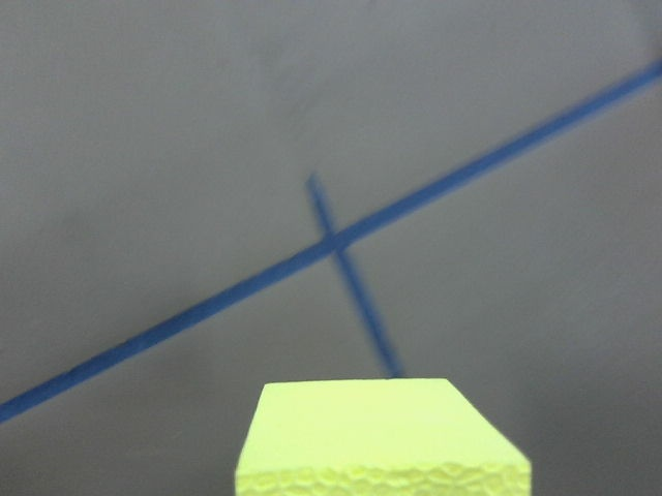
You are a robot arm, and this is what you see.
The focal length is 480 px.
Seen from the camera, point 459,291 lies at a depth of 10.7 inches.
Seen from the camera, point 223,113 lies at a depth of 10.1 inches.
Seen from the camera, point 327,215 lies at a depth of 10.4 inches.
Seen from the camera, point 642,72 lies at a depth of 10.9 inches.
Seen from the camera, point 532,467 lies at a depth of 10.9 inches.
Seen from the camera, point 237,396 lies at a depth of 10.3 inches.
